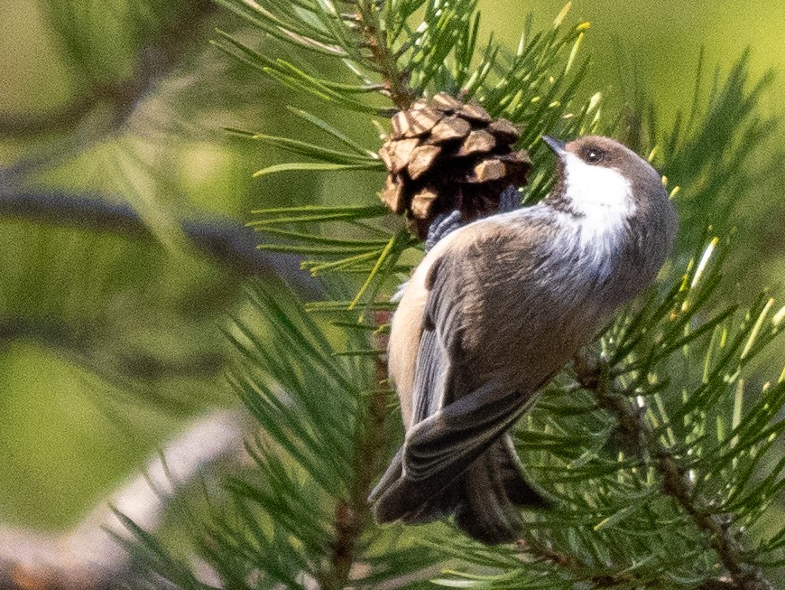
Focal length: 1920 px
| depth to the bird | 527 mm |
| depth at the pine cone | 490 mm |
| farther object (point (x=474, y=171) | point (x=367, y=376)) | point (x=367, y=376) |
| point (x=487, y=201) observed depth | 511 mm |
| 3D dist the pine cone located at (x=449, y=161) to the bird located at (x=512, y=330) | 60 mm |
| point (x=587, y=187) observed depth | 537 mm |
